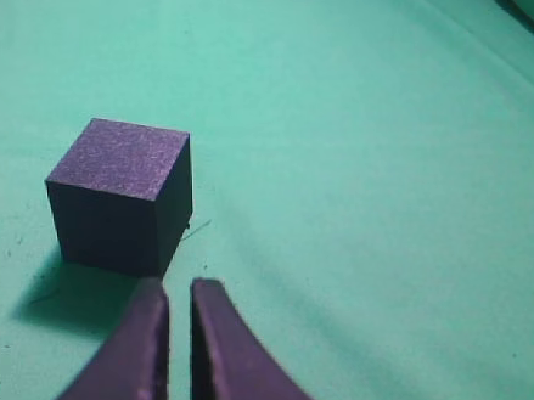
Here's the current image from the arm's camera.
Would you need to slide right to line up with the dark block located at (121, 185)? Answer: No
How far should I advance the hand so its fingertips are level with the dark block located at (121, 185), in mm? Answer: The dark block located at (121, 185) is 142 mm ahead.
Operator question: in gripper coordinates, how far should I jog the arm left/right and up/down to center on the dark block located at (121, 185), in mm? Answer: The sideways and vertical offset from the gripper's axis to the dark block located at (121, 185) is 21 mm left and 55 mm down.
